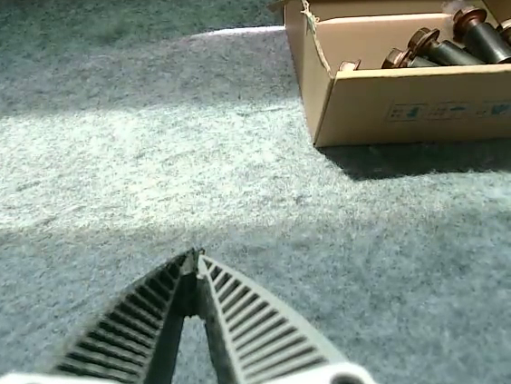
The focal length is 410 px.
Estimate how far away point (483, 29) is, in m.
0.25
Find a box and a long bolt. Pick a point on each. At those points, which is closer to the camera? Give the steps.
Box: at (339, 20), depth: about 28.5 cm
Long bolt: at (479, 36), depth: about 25.0 cm
Depths: 25.0 < 28.5
Closer to the camera: long bolt
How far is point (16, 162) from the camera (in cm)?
22.8
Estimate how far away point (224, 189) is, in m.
0.21
